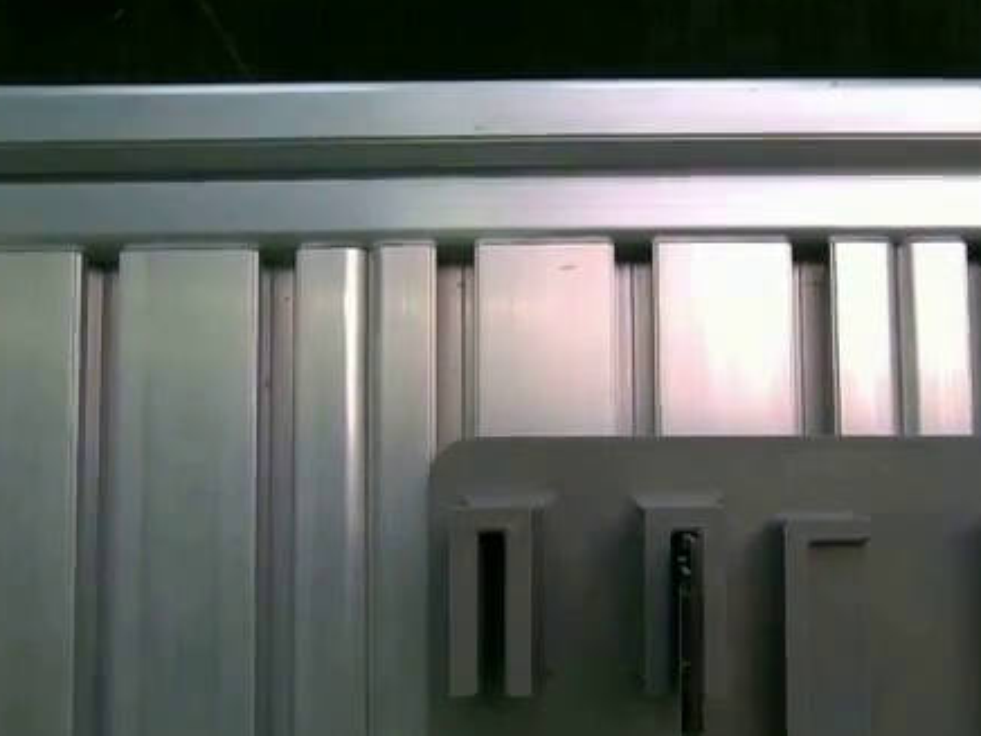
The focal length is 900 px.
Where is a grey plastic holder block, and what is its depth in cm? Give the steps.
Pixel: (826, 620)
Endpoints: (786, 665), (869, 662)
Size in pixels = √((869 − 786)² + (665 − 662)²) = 83 px
Physical size ≈ 1.7 cm
Distance = focal length × physical size / size in pixels = 900 × 1.7 / 83 = 18.4 cm
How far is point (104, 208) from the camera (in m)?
0.193
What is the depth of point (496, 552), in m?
0.170
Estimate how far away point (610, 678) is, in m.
0.185
